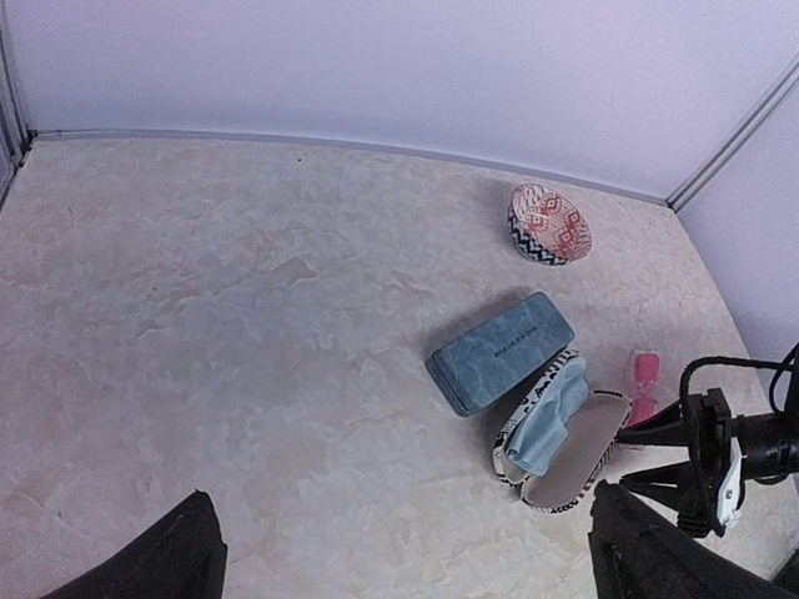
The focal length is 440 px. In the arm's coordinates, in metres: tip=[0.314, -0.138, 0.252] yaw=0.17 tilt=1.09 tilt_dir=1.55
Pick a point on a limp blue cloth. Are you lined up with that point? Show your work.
Limp blue cloth: at (539, 433)
Spot straight below the gripper: (294, 549)
Gap right in the picture ≈ 0.210 m
Gap up in the picture ≈ 0.101 m
Picture right, in the arm's axes = (cos(yaw), sin(yaw)) = (cos(0.17), sin(0.17)) = (0.986, 0.169)
Picture up, in the arm's axes = (-sin(yaw), cos(yaw)) = (-0.169, 0.986)
Move = gap right · picture right + gap up · picture up = 0.210 · (0.986, 0.169) + 0.101 · (-0.169, 0.986) = (0.190, 0.135) m
New position = tip + move = (0.314, -0.138) + (0.190, 0.135) = (0.504, -0.003) m
Length of the move = √(0.190² + 0.135²) = 0.233 m
Lined up (within 0.02 m)? 0.233 ≥ 0.02, so no
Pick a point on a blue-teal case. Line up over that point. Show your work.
Blue-teal case: at (476, 368)
Spot straight below the gripper: (294, 549)
Gap right in the picture ≈ 0.142 m
Gap up in the picture ≈ 0.155 m
Picture right, in the arm's axes = (cos(yaw), sin(yaw)) = (cos(0.17), sin(0.17)) = (0.986, 0.169)
Picture up, in the arm's axes = (-sin(yaw), cos(yaw)) = (-0.169, 0.986)
Move = gap right · picture right + gap up · picture up = 0.142 · (0.986, 0.169) + 0.155 · (-0.169, 0.986) = (0.114, 0.177) m
New position = tip + move = (0.314, -0.138) + (0.114, 0.177) = (0.428, 0.039) m
Length of the move = √(0.114² + 0.177²) = 0.211 m
Lined up already (within 0.02 m)? 0.211 ≥ 0.02, so no
